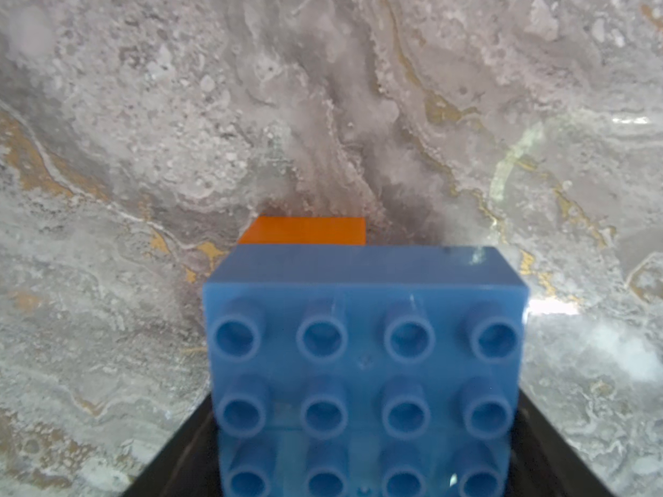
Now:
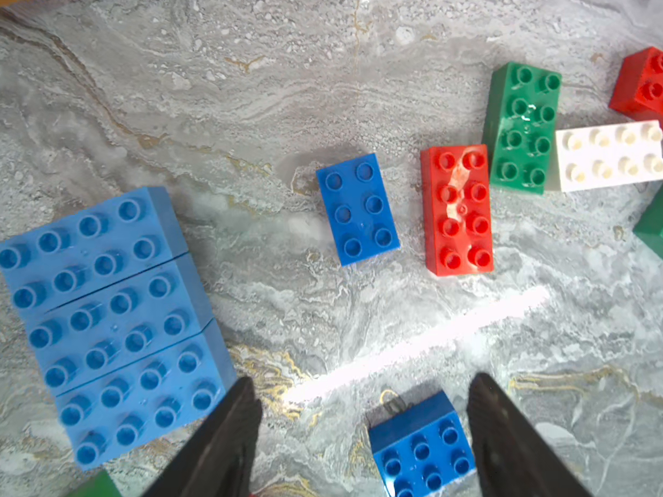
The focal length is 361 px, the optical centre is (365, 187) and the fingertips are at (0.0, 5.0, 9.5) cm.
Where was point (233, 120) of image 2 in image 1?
[595, 131]
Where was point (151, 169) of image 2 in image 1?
[426, 161]
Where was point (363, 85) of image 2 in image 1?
out of view
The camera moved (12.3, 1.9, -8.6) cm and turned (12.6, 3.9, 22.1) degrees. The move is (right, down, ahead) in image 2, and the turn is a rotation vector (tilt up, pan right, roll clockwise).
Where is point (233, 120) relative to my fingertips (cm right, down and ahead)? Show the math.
Same point in image 1: (595, 131)
Lens distortion: small
Without the rotation = (595, 131) rotated by (-12.6, -3.9, -22.1) degrees = (535, 137)
Shift in x = 535 - 233 = 302 px
Pixels from centre = 535 - 365 = 170 px
Depth = (focal length × move right - pixels from centre × move ahead) / shift = (361 × 12.3 - 170 × (-8.6)) / 302 = (4440.3 - (-1462)) / 302 = 5902.3 / 302 = 19.5 cm
Right of the camera ≈ -7.2 cm
Down from the camera ≈ -3.4 cm
From the fingertips = (right, down, depth) - fingertips = (-7.2, -3.4, 19.5) - (0.0, 5.0, 9.5) = (-7.2, -8.4, 10.0) cm
Would closing now pinch that exact spot? no
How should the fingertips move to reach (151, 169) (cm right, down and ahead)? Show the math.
Same point in image 1: (426, 161)
Lens distortion: small
Without the rotation = (426, 161) rotated by (-12.6, -3.9, -22.1) degrees = (403, 222)
Shift in x = 403 - 151 = 252 px
Pixels from centre = 403 - 365 = 38 px
Depth = (focal length × move right - pixels from centre × move ahead) / shift = (361 × 12.3 - 38 × (-8.6)) / 252 = (4440.3 - (-326.8)) / 252 = 4767.1 / 252 = 18.9 cm
Right of the camera = (x - centre x) × depth / focal length = (151 - 365) × 18.9 / 361 = -11.2 cm
Down from the camera = (y - centre y) × depth / focal length = (169 - 187) × 18.9 / 361 = -0.9 cm
From the fingertips = (right, down, depth) - fingertips = (-11.2, -0.9, 18.9) - (0.0, 5.0, 9.5) = (-11.2, -5.9, 9.4) cm
Would closing now pinch that exact spot? no
